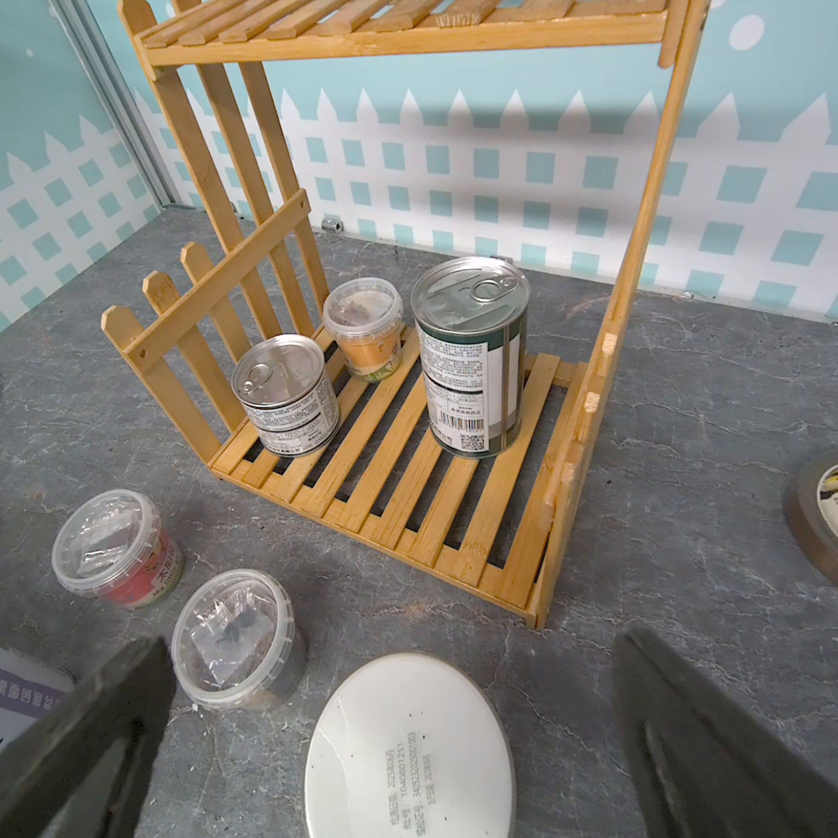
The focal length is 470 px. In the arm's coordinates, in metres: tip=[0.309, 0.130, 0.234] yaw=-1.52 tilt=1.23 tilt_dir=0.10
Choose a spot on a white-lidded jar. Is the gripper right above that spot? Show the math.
White-lidded jar: at (410, 748)
Where the gripper would land: (438, 781)
Error right in the image ≈ -0.012 m
Error up in the image ≈ 0.010 m
Image right, in the arm's axes = (cos(yaw), sin(yaw)) = (cos(-1.52), sin(-1.52)) = (0.051, -0.999)
Image up, in the arm's axes = (-sin(yaw), cos(yaw)) = (0.999, 0.051)
Move = error right × image right + error up × image up = -0.012 × (0.051, -0.999) + 0.010 × (0.999, 0.051) = (0.009, 0.012) m
Goal = tip + move = (0.309, 0.130) + (0.009, 0.012) = (0.318, 0.142) m
Distance to move = √(0.009² + 0.012²) = 0.015 m
Lined up (within 0.02 m)? 0.015 < 0.02, so yes
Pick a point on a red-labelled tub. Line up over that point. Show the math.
Red-labelled tub: at (114, 547)
Where the gripper would land: (438, 781)
Error right in the image ≈ -0.221 m
Error up in the image ≈ 0.130 m
Image right, in the arm's axes = (cos(yaw), sin(yaw)) = (cos(-1.52), sin(-1.52)) = (0.051, -0.999)
Image up, in the arm's axes = (-sin(yaw), cos(yaw)) = (0.999, 0.051)
Move = error right × image right + error up × image up = -0.221 × (0.051, -0.999) + 0.130 × (0.999, 0.051) = (0.119, 0.227) m
Goal = tip + move = (0.309, 0.130) + (0.119, 0.227) = (0.428, 0.357) m
Distance to move = √(0.119² + 0.227²) = 0.256 m
Lined up before moving (within 0.02 m)? 0.256 ≥ 0.02, so no
